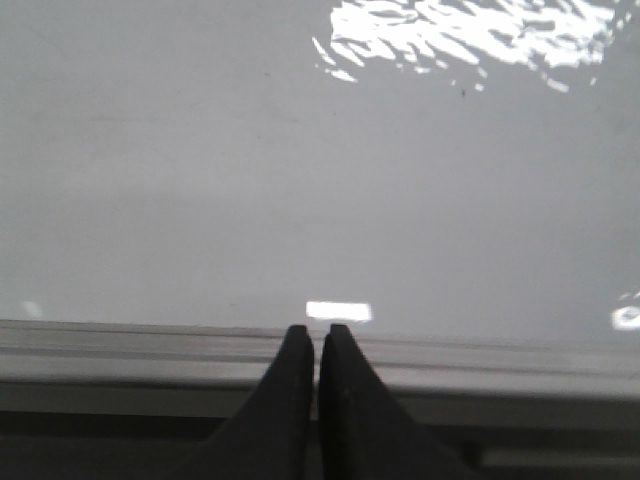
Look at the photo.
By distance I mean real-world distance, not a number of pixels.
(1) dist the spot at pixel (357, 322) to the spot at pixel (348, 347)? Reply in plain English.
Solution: In the real scene, the spot at pixel (357, 322) and the spot at pixel (348, 347) are separated by 8.0 centimetres, point to point.
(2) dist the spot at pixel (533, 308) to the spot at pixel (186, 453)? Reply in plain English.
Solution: In the real scene, the spot at pixel (533, 308) and the spot at pixel (186, 453) are separated by 13.7 centimetres, point to point.
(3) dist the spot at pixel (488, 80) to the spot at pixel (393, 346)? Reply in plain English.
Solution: In the real scene, the spot at pixel (488, 80) and the spot at pixel (393, 346) are separated by 10.9 centimetres, point to point.
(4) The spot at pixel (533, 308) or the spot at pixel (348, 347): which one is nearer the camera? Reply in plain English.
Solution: Weighing the spot at pixel (533, 308) against the spot at pixel (348, 347) for camera distance, the nearer is the spot at pixel (348, 347).
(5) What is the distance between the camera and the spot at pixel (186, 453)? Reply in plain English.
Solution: The spot at pixel (186, 453) appears at a camera distance of 17.5 centimetres.
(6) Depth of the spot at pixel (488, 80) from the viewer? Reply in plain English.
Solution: In camera coordinates, the spot at pixel (488, 80) has a depth of 19.4 centimetres.
